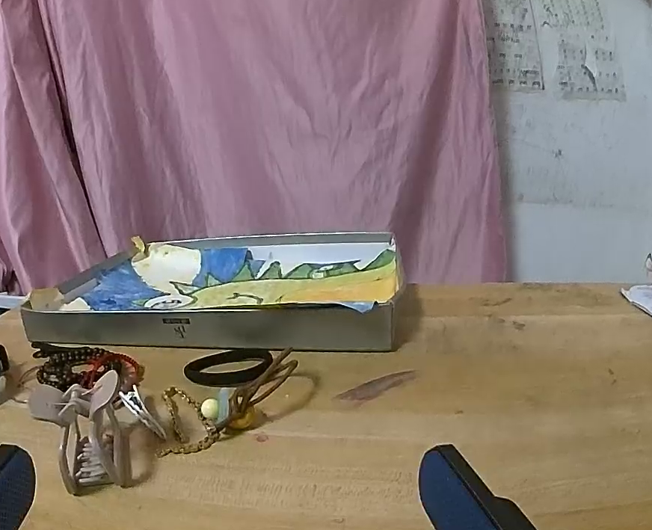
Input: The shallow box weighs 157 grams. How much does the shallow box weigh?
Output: The shallow box weighs 157 grams.
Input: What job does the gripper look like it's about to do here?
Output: It looks set to pick up or tidy the small accessories lying on the surface.
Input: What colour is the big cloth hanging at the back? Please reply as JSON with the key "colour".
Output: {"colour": "pink"}
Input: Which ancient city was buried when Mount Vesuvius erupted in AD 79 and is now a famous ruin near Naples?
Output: Pompeii was buried by the eruption of Mount Vesuvius in AD 79.
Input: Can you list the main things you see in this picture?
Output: Hair claw clip, bracelets, black band, shallow box, curtain, table
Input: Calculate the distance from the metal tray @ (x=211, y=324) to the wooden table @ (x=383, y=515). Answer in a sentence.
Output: The real-world distance between the metal tray @ (x=211, y=324) and the wooden table @ (x=383, y=515) is approximately 20.4 cm.
